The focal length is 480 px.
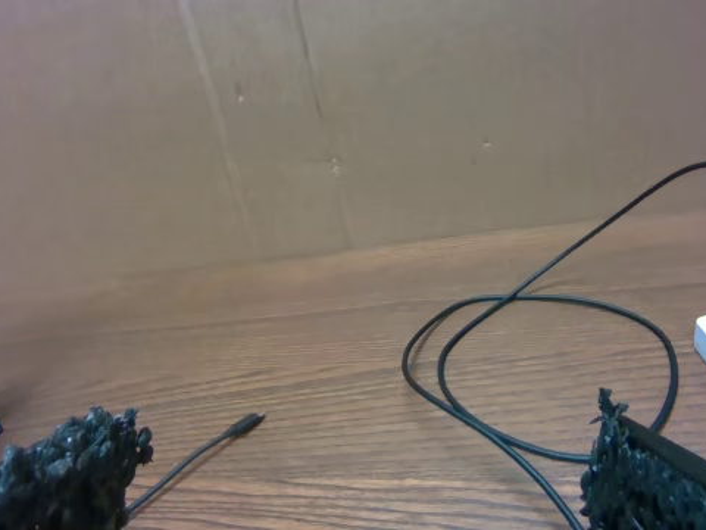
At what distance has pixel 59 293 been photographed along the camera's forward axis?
29.78 inches

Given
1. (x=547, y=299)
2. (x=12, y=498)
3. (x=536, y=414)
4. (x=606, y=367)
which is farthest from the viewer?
(x=547, y=299)

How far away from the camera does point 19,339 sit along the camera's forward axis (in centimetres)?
63.3

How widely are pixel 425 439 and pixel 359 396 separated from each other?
2.85 inches

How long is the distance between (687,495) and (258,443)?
0.336m

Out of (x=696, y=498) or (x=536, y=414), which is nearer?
(x=696, y=498)

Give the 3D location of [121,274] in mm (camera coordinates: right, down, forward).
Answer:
(-366, 15, 763)

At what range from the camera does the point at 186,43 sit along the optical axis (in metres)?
0.590

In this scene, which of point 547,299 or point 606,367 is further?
point 547,299

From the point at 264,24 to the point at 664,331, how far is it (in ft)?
1.722

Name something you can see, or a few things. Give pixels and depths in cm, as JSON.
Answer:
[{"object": "brown wall", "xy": [340, 133], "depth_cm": 60.0}]

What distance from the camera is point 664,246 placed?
0.485 m

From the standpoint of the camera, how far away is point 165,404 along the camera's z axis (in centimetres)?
43.7

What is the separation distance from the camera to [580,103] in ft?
1.735

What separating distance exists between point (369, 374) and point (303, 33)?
401 mm

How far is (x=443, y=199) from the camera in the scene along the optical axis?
60.8 centimetres

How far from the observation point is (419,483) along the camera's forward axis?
11.81 inches

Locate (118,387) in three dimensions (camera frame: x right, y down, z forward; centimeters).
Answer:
(-23.2, 12.2, 47.8)
